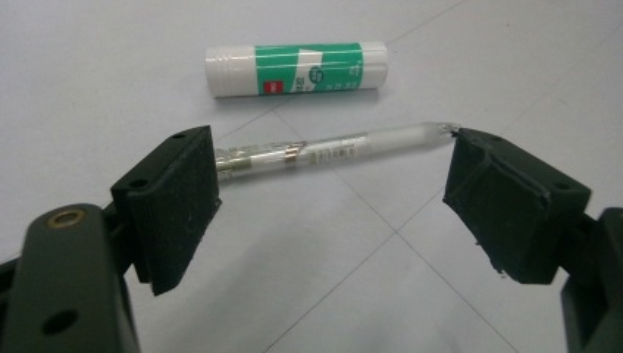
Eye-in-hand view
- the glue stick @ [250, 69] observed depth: 16.4 centimetres
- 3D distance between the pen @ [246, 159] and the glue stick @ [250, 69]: 4.9 centimetres
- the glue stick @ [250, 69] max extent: 9.4 centimetres
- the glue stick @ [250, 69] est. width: 2.3 centimetres
